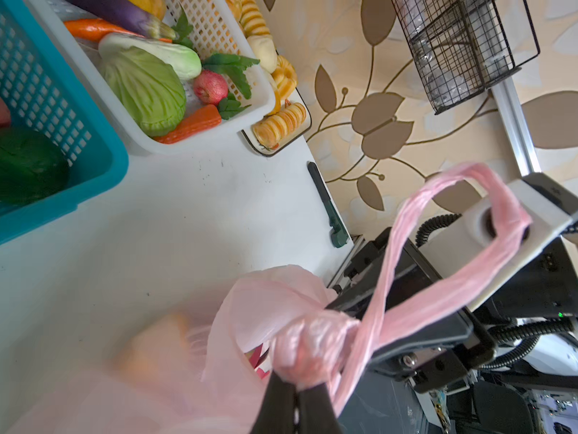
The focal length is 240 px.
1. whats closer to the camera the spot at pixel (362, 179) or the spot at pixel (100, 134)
the spot at pixel (100, 134)
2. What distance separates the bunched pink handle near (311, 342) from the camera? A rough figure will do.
approx. 8 cm
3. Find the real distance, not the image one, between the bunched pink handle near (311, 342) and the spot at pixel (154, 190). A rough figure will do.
approx. 35 cm
